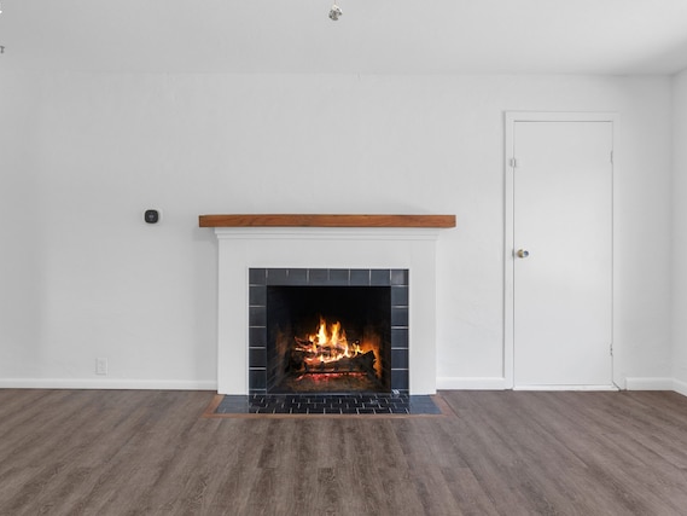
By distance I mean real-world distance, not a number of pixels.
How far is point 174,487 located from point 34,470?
73cm

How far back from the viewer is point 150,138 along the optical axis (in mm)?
3704

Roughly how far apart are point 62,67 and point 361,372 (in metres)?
3.18

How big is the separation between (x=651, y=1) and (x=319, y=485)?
115 inches

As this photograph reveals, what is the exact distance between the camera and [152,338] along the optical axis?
146 inches

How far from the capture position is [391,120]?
12.3 ft

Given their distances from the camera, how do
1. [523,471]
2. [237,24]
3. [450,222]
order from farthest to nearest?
[450,222] > [237,24] > [523,471]

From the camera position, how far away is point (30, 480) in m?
2.26

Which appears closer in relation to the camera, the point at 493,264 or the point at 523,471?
the point at 523,471

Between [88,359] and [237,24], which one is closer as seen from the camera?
[237,24]

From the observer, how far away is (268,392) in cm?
362

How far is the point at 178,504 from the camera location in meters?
2.07

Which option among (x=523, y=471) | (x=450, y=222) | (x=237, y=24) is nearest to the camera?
(x=523, y=471)

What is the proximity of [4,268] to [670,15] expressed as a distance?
4614mm

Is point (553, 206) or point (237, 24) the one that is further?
point (553, 206)

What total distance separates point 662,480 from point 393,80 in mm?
2943

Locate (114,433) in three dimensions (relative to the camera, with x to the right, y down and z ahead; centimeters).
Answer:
(-131, 100, 285)

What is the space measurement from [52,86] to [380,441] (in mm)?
3396

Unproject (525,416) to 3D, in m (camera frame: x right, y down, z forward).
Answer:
(1.15, 1.00, 3.20)

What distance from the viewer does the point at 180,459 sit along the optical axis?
2501 millimetres

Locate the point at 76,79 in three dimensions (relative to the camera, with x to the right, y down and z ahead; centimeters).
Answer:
(-197, -132, 369)

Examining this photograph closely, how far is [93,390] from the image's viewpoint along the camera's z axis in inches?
144

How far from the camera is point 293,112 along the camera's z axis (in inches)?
147
